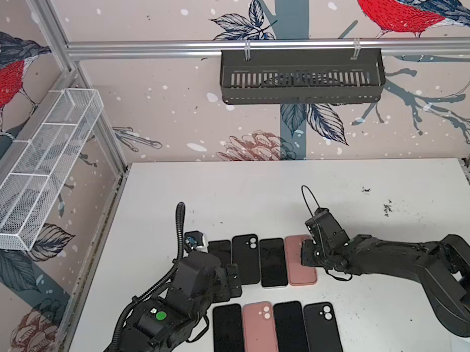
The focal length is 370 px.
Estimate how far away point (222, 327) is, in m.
0.88
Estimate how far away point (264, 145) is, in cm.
125.6
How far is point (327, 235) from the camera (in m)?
0.80
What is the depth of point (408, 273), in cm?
61.0
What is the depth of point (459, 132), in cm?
121.6
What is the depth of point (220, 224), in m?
1.09
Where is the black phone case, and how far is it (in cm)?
(324, 339), 86.3 cm
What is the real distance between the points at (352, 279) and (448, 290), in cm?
32.8
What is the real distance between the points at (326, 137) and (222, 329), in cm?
69.4
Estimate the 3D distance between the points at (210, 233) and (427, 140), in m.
0.78
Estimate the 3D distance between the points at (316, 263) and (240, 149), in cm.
53.1
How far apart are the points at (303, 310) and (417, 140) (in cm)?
70.3
